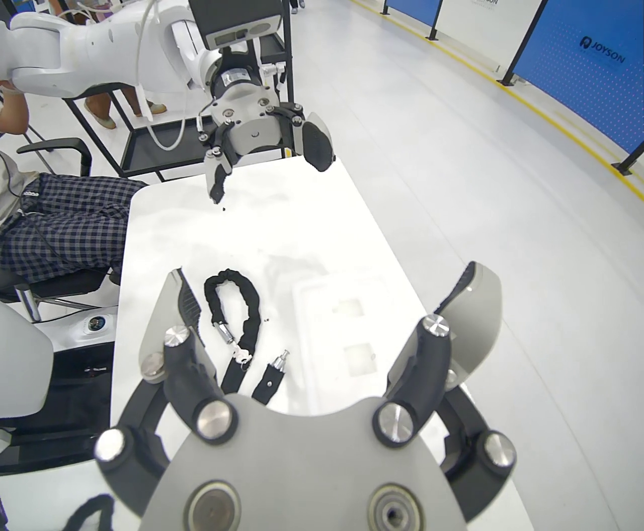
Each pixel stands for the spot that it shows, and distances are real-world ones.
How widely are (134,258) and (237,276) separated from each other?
25.3 centimetres

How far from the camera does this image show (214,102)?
0.838ft

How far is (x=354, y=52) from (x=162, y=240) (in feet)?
10.60

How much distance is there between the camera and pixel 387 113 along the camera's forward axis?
6.375 feet

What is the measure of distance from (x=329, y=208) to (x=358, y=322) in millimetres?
302

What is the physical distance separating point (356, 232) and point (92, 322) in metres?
0.82

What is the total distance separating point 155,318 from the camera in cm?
9.4

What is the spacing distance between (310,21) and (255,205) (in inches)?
164.51

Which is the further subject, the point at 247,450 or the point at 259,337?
the point at 259,337

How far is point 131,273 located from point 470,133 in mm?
2316

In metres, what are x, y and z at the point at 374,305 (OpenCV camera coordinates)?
(0.115, 0.095, 0.458)

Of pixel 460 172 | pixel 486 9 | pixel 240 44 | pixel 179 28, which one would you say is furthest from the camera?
pixel 486 9

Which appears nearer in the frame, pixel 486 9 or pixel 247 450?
pixel 247 450

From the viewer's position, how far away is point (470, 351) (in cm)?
8.0

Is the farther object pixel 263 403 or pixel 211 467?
pixel 263 403

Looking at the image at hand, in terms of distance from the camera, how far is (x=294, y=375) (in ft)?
1.38

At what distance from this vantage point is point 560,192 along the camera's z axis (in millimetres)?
1488

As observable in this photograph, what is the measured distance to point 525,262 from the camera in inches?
48.24

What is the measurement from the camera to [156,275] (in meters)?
0.51

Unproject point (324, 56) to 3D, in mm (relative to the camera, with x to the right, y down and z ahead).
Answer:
(118, -2230, 2572)

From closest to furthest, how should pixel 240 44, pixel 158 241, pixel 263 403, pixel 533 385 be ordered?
pixel 240 44 → pixel 263 403 → pixel 158 241 → pixel 533 385

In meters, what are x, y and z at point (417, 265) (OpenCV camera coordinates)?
(0.530, 0.051, 1.216)

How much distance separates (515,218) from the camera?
1.38 metres
